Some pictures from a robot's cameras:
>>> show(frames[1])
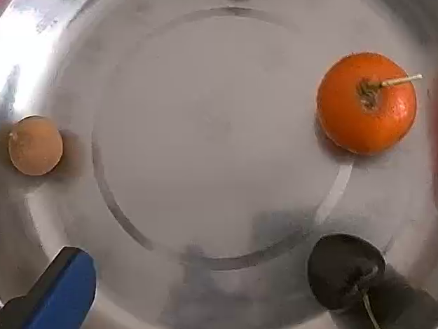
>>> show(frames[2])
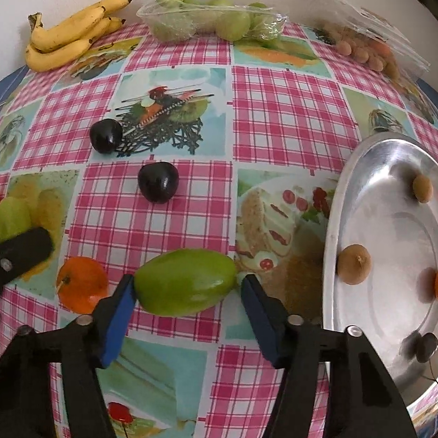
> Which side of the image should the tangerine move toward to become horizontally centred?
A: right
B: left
A: right
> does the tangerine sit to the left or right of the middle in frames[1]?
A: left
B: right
B: right
